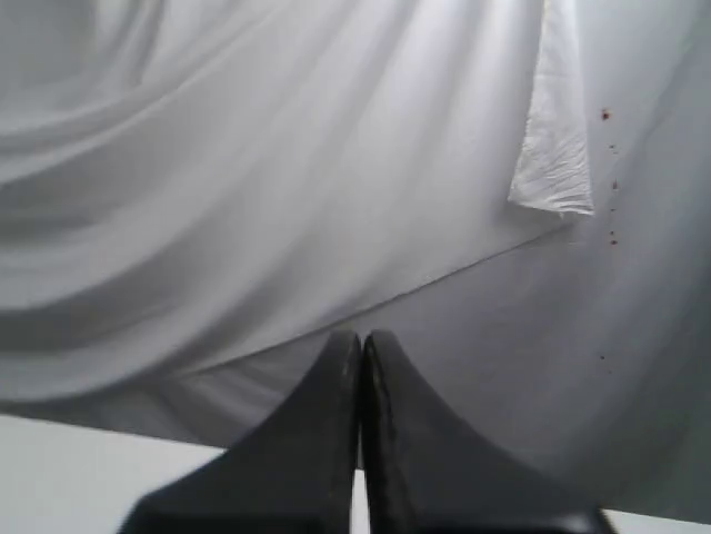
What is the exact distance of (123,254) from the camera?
1.261 meters

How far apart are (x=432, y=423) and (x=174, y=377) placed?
1432 millimetres

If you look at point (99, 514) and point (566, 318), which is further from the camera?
point (566, 318)

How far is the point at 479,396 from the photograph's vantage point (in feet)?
4.074

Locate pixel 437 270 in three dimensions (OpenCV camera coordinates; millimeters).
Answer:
(174, 56, 1154)

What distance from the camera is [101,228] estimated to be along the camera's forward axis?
4.160 feet

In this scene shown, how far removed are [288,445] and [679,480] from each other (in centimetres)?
139.0

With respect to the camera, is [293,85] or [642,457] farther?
[642,457]

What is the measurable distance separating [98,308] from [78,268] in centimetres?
10.7

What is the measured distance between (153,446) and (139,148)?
619mm

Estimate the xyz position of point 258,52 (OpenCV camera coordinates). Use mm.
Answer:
(-183, -364, 1049)

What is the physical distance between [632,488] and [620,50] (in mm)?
920

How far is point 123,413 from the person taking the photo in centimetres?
147.7

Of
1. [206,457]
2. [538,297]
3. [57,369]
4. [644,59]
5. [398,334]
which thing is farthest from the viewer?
[57,369]

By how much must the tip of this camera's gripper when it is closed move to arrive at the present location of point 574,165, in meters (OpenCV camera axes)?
(0.396, -0.176, 0.873)

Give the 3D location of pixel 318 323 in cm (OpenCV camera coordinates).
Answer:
(-8.3, 18.1, 125.4)

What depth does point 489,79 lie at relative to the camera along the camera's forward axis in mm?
1007

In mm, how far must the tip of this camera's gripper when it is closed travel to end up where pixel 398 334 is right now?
1128

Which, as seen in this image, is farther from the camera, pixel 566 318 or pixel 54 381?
pixel 54 381

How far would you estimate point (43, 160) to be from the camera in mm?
1191

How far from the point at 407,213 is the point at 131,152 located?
59.2 centimetres

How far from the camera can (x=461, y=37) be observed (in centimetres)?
100.3

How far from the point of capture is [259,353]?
1.331 m

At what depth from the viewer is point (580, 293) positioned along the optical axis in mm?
1118

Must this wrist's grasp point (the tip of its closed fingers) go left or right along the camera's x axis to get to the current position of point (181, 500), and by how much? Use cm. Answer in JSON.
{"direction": "left", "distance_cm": 1.9}

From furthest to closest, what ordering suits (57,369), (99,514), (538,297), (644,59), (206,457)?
(57,369), (538,297), (644,59), (206,457), (99,514)

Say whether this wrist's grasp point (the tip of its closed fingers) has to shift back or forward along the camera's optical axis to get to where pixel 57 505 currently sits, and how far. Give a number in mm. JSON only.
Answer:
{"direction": "forward", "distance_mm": 604}
